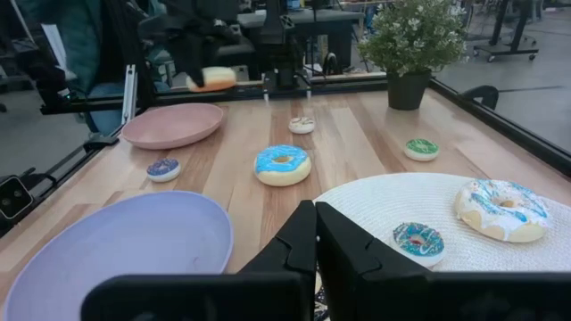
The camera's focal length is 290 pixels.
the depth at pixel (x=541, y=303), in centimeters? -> It's 3.7cm away.
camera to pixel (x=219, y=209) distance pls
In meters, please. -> Maybe 0.339m.
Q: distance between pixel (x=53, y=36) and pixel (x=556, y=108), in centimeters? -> About 349.6cm, straight-line.
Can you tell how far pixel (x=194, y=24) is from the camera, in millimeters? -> Roughly 440mm.
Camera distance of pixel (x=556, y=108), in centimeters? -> Estimated at 256.6cm.
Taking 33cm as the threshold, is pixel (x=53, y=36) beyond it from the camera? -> yes
